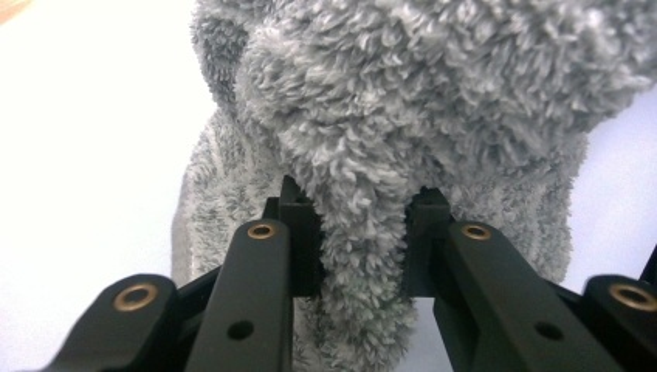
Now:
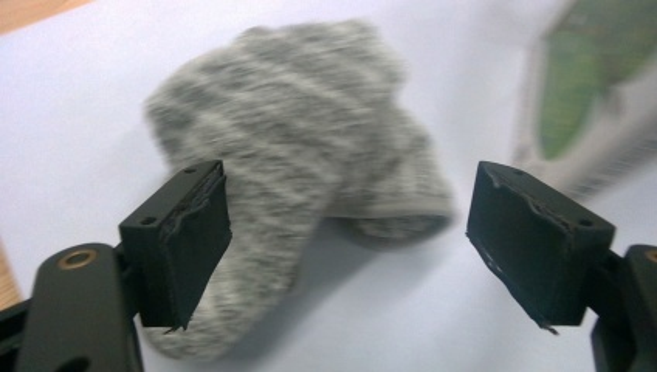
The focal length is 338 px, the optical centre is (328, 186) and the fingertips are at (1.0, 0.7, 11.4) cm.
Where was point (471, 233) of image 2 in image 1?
[237, 234]
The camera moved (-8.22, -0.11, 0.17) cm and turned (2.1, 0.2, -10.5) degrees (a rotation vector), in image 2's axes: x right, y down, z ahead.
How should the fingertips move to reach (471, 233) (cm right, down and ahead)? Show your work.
In image 1: (237, 234)
Lens distortion: small
With the camera's turn undone = (237, 234) rotated by (-2.1, -0.2, 10.5) degrees = (227, 229)
Parallax in x = 227 - 471 = -244 px
Pixels from centre = 227 - 328 = -101 px
Depth = (focal length · move right - pixels from centre · move ahead) / parallax = (338 · (-8.22) - (-101) · 0.17) / (-244) = (-2778.36 - (-17.17)) / (-244) = -2761.19 / (-244) = 11.3 cm
Right of the camera = (x - centre x) · depth / focal length = (471 - 328) · 11.3 / 338 = 4.8 cm
Down from the camera = (y - centre y) · depth / focal length = (233 - 186) · 11.3 / 338 = 1.6 cm
From the fingertips = (right, down, depth) - fingertips = (4.8, 1.6, 11.3) - (1.0, 0.7, 11.4) = (3.8, 0.9, -0.1) cm
Is that point where the fingertips would close? maybe
